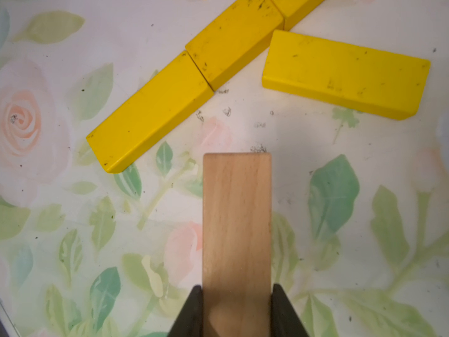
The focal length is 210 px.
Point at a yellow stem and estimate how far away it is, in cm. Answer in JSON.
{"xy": [234, 41], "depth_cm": 13.4}
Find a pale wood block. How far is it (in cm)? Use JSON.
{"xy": [236, 210], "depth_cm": 8.9}
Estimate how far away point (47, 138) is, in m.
0.168
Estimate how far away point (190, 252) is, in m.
0.152
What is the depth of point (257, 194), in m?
0.089
